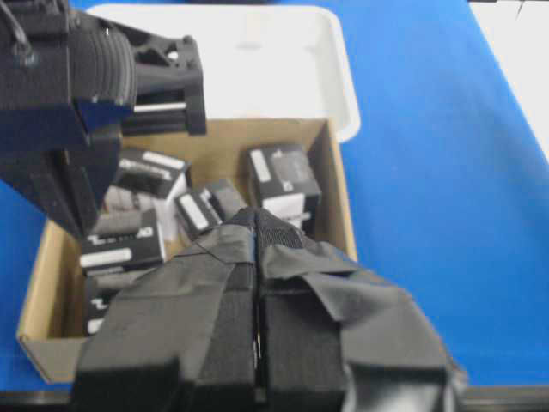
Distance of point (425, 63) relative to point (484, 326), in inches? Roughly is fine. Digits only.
12
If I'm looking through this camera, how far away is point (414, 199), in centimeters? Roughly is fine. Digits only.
47
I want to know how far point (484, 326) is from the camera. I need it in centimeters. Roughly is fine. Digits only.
39
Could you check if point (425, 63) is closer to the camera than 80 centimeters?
Yes.
